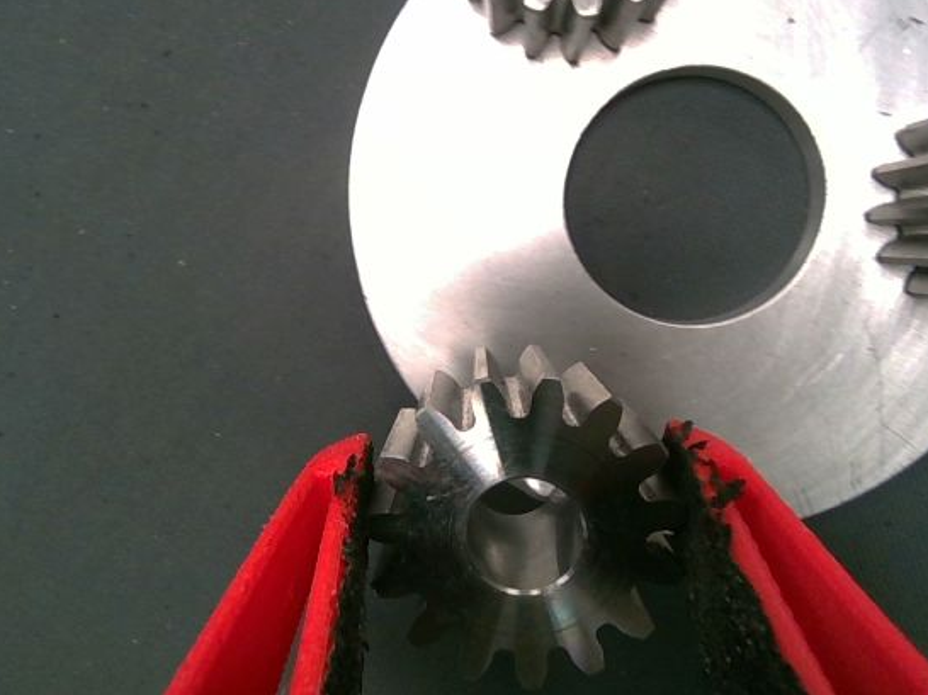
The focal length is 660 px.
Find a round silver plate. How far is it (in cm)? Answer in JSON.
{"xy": [471, 274], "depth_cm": 13.2}
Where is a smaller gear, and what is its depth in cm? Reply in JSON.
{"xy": [522, 536], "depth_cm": 9.4}
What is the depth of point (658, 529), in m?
0.085
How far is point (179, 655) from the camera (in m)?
0.149
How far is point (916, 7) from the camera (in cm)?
12.3
